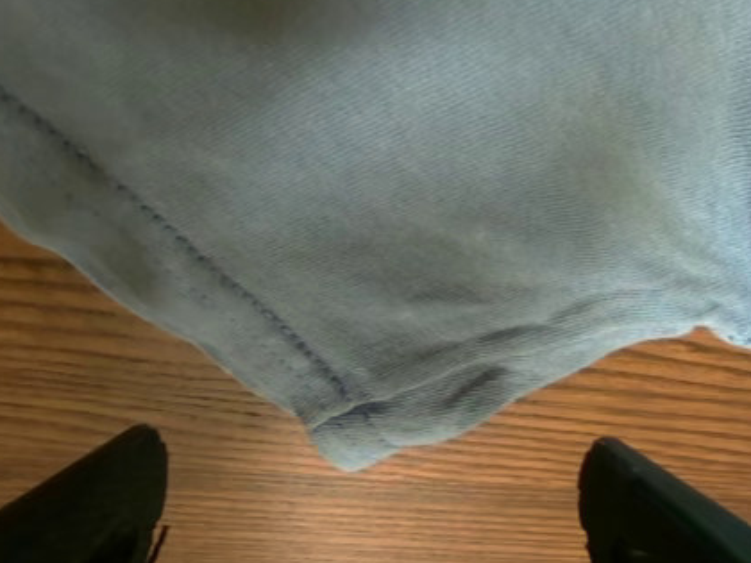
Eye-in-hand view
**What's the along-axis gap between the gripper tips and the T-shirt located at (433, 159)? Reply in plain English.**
The T-shirt located at (433, 159): 0.026 m.

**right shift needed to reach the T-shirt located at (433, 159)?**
yes

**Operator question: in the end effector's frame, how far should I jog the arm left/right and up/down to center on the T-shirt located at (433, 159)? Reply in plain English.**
It's 0.010 m to the right and 0.043 m up in the gripper's frame.

